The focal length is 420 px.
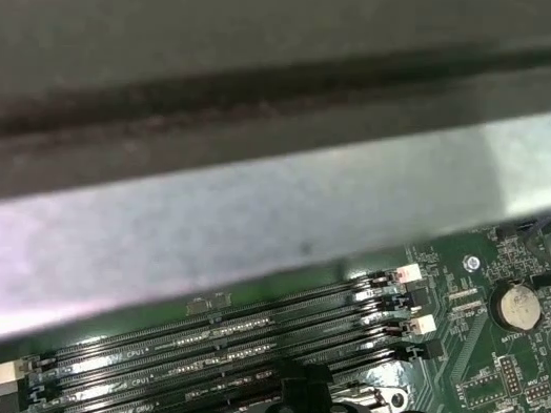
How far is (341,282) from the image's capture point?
175mm

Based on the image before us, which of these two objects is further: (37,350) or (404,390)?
(404,390)

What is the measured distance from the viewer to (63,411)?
0.15 metres

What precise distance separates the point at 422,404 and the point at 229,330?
0.287 ft

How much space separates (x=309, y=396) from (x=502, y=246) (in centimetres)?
13.1

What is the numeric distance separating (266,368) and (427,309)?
6.8cm

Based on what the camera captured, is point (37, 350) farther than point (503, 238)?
No

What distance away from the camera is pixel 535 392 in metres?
0.18

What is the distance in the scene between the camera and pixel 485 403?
17.6 centimetres

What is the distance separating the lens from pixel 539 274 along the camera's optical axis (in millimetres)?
193

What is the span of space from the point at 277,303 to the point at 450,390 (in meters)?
0.09

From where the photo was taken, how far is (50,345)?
0.15 metres

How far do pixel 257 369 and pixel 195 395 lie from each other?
0.03 m

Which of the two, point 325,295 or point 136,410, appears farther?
point 325,295

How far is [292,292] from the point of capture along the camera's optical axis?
0.17 m

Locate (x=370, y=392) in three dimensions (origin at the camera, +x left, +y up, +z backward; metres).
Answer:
(-0.039, -0.076, -0.166)

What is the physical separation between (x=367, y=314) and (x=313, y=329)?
0.078 feet

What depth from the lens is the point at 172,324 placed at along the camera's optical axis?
161 mm

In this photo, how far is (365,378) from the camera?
0.17 metres

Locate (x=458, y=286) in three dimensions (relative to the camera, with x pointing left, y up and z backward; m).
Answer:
(-0.084, -0.036, -0.187)

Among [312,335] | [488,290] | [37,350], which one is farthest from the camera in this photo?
[488,290]

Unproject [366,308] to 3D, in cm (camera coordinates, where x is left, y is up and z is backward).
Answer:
(-3.8, -4.3, -17.4)

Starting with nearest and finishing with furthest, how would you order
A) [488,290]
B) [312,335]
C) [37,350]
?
[37,350], [312,335], [488,290]
